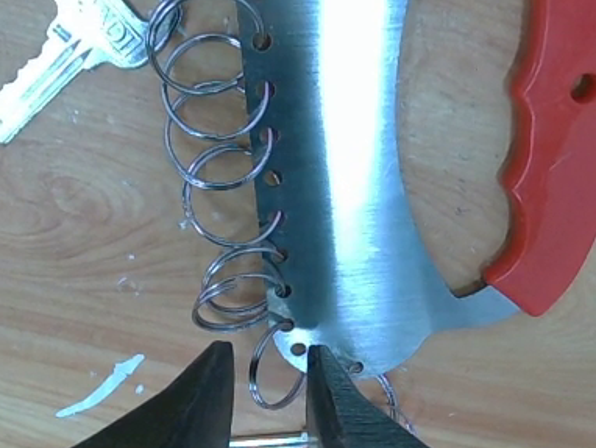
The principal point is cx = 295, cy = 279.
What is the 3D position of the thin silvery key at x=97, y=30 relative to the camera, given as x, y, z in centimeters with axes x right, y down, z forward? (-4.2, -5.3, 12.8)
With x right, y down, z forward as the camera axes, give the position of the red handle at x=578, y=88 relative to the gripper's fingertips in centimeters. (7.0, -6.3, -1.3)
